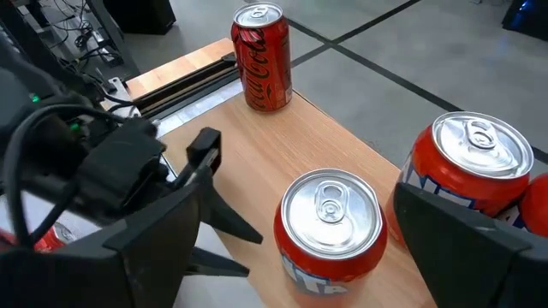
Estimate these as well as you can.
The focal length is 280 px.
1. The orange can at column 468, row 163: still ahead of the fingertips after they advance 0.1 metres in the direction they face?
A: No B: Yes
A
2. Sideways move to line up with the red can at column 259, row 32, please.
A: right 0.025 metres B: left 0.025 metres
B
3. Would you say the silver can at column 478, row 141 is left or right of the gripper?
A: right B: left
A
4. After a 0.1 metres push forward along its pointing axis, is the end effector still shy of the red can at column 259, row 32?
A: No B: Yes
B
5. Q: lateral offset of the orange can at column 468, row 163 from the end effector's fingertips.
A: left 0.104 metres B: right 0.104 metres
B
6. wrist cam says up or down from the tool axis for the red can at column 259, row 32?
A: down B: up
B
